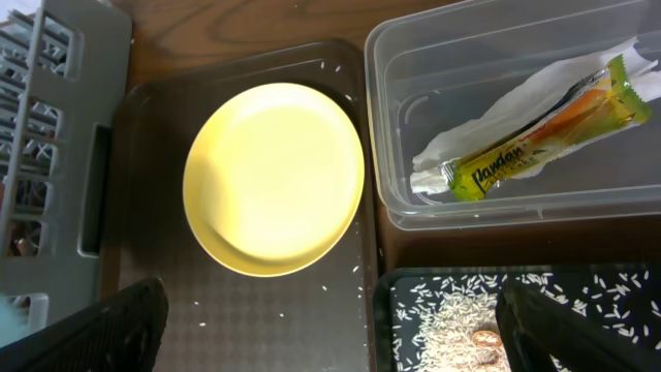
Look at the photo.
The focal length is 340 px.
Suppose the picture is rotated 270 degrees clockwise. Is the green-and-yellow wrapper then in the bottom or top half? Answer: top
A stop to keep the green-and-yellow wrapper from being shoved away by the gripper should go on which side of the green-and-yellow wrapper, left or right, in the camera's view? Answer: right
